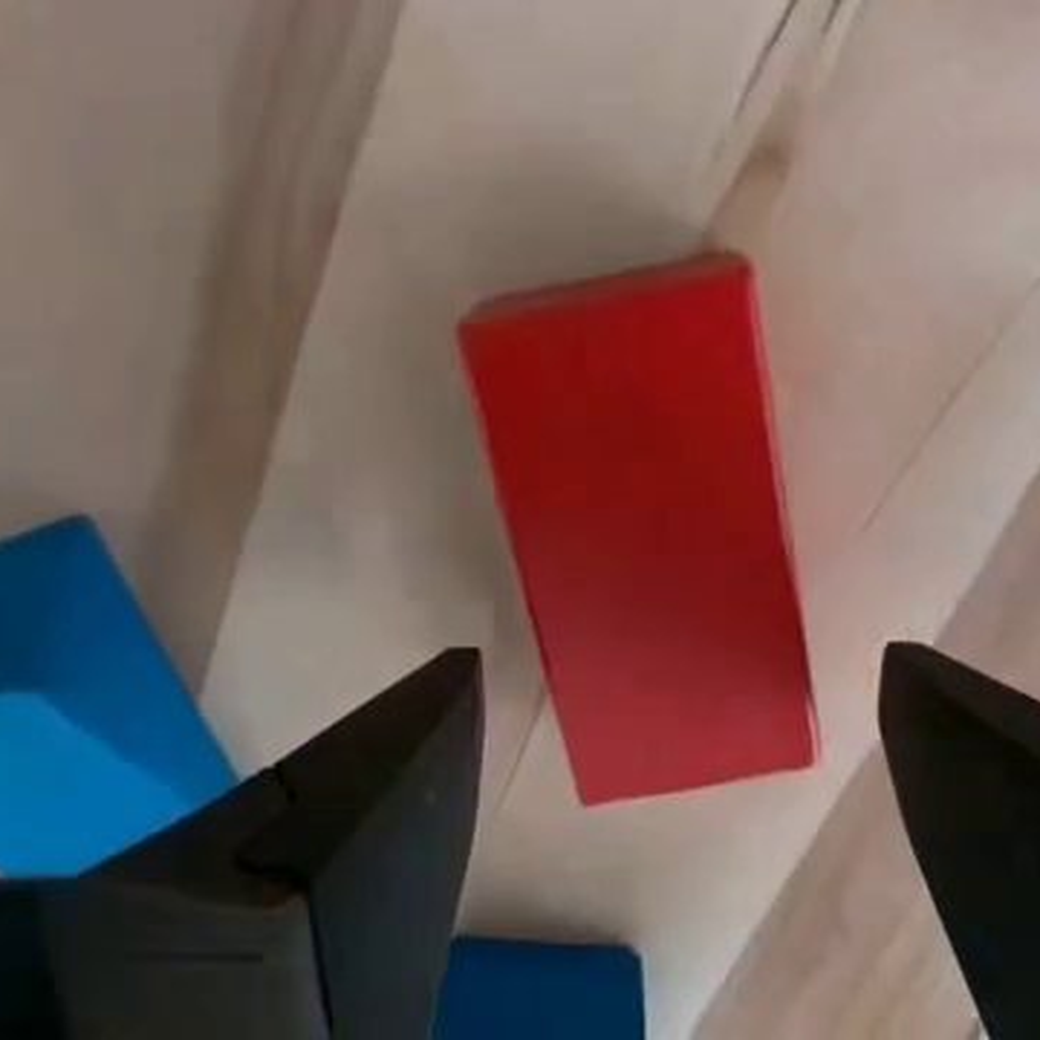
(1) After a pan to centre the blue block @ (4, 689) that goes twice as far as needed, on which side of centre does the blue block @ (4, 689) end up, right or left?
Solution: Right.
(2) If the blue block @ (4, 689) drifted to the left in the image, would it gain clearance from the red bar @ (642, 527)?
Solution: Yes.
